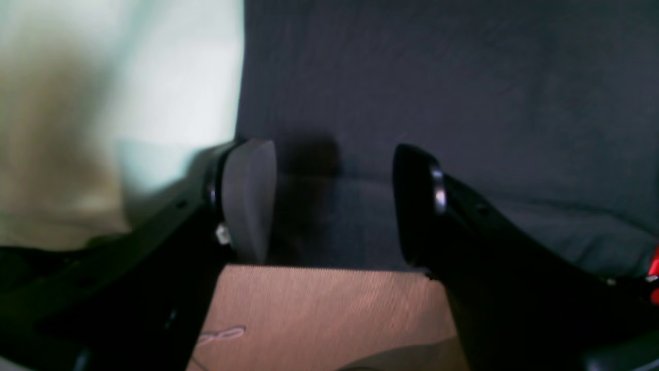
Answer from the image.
- sensor-to-point <447, 186> distance: 84 mm.
- camera range to point <264, 209>: 102 mm.
- camera depth of point <242, 41>: 117 mm.
- distance point <238, 212> to point <283, 129>: 64 mm.
- point <238, 212> camera depth: 82 mm.
- more distant of point <474, 313> / point <579, 159>: Point <579, 159>.
- point <283, 129> z distance from camera: 136 mm.
